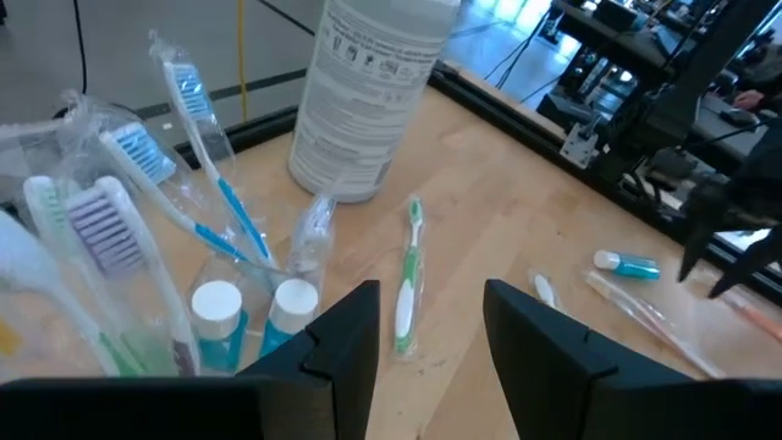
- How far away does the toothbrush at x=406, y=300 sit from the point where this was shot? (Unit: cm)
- 34.1 cm
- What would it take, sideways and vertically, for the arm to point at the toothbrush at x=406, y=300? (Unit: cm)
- left: 0.0 cm; down: 12.3 cm
